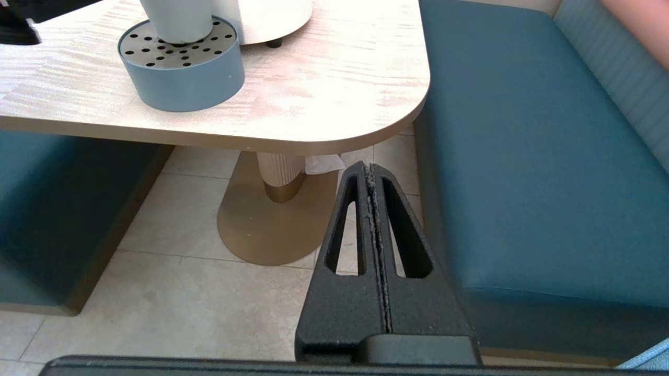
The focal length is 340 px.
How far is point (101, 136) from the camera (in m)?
0.350
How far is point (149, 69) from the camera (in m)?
0.319
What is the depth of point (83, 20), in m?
0.482
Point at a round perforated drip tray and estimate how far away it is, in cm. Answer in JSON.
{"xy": [147, 51], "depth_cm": 34.7}
